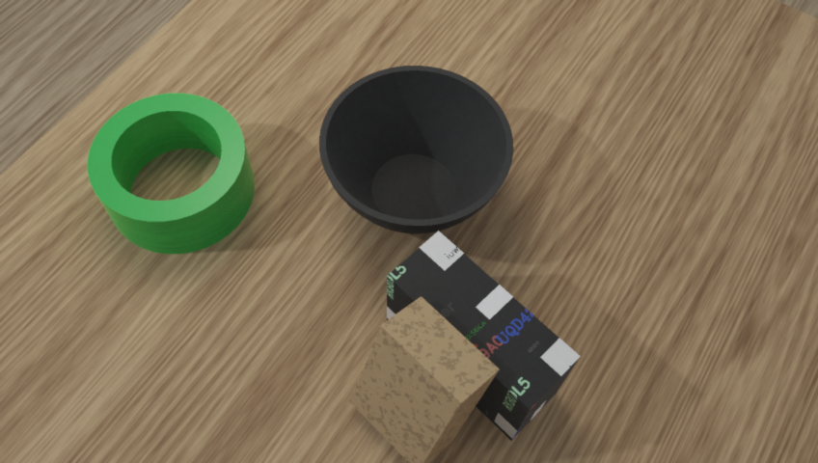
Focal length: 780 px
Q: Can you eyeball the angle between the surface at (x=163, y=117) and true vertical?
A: 1 degree
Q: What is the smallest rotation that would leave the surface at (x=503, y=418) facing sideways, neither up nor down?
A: 0 degrees
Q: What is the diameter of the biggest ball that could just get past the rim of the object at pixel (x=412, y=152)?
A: 12.4 cm
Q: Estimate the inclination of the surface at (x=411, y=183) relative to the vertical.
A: 90 degrees
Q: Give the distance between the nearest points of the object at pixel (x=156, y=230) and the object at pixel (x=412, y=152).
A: 5.6 cm
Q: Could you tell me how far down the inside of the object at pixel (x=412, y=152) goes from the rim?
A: 6.3 cm
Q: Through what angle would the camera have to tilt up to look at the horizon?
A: 61 degrees
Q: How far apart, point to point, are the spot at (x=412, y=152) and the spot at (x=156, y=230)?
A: 19.9 cm
